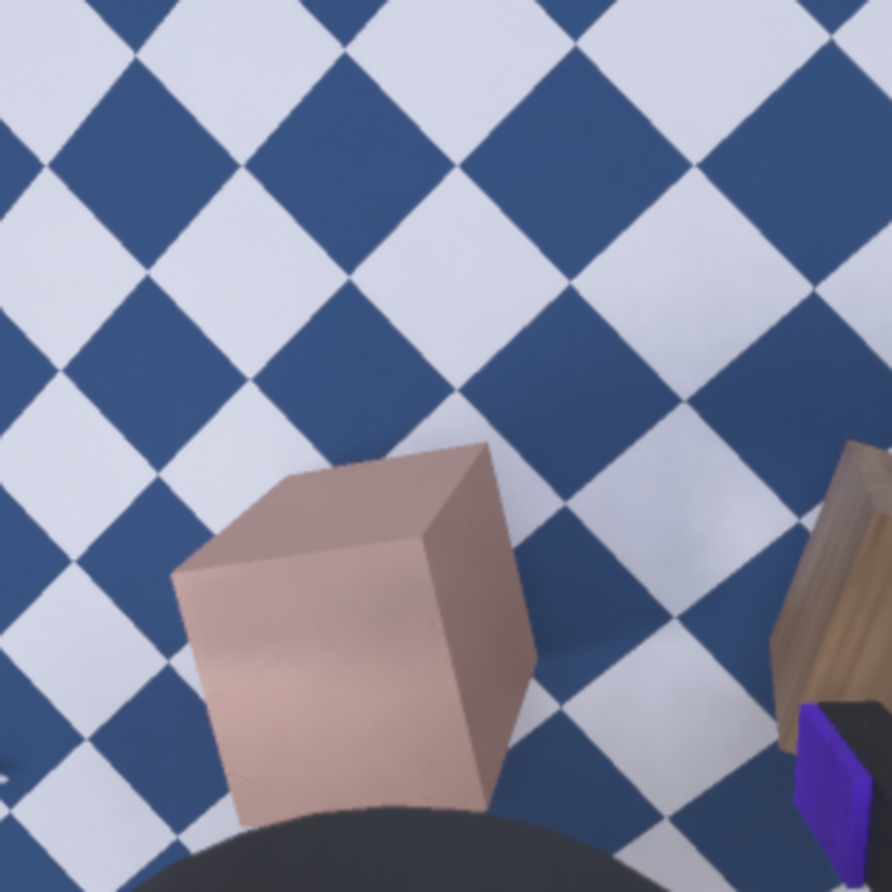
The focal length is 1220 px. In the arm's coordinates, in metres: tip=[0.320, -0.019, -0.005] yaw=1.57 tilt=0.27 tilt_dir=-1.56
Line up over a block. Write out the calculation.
Block: at (362, 637)
Spot straight below the gripper: (424, 692)
Error right in the picture ≈ -0.010 m
Error up in the picture ≈ 0.008 m
Picture right, in the arm's axes = (cos(yaw), sin(yaw)) = (cos(1.57), sin(1.57)) = (0.001, 1.000)
Picture up, in the arm's axes = (-sin(yaw), cos(yaw)) = (-1.000, 0.001)
Move = error right × picture right + error up × picture up = -0.010 × (0.001, 1.000) + 0.008 × (-1.000, 0.001) = (-0.008, -0.010) m
Target = tip + move = (0.320, -0.019) + (-0.008, -0.010) = (0.312, -0.029) m
Distance to move = √((-0.008)² + (-0.010)²) = 0.013 m
Lined up to begin with (within 0.02 m)? 0.013 < 0.02, so yes
